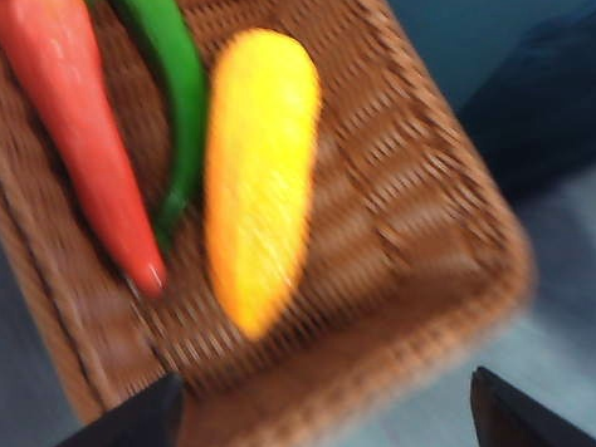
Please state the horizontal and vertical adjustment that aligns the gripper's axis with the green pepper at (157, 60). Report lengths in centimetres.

The sideways and vertical offset from the gripper's axis to the green pepper at (157, 60) is 8.3 cm to the left and 6.0 cm up.

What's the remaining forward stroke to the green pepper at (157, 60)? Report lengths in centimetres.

About 18.3 cm, forward only.

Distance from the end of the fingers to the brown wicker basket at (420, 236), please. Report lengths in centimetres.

17.7 cm, roughly.

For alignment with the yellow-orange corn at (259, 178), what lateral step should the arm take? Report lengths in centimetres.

Roughly 3.1 cm to the left for the yellow-orange corn at (259, 178).

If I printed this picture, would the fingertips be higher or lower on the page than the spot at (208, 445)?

The fingertips are higher in the picture.

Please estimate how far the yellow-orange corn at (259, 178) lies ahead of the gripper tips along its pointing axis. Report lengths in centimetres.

13.5 cm or so.

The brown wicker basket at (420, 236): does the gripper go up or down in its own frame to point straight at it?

To aim directly at the brown wicker basket at (420, 236), the end effector must shift, in its own frame, down.

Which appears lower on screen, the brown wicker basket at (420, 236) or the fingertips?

The fingertips are lower in the picture.

